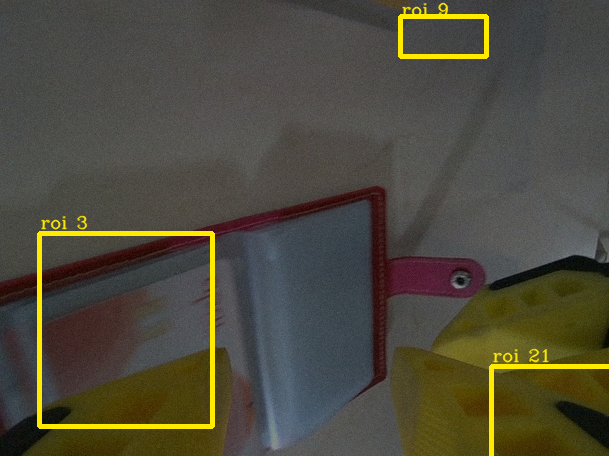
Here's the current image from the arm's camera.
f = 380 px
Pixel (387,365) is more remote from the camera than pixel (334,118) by 6.2 centimetres.
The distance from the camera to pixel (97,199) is 10.0 centimetres.
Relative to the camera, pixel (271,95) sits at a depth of 13.0 centimetres.
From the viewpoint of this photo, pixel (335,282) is 15.7 centimetres away.
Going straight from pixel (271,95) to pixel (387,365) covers 16.1 centimetres.
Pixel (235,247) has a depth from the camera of 12.3 centimetres.
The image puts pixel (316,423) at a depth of 16.4 centimetres.
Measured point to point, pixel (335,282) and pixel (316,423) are 6.4 centimetres apart.
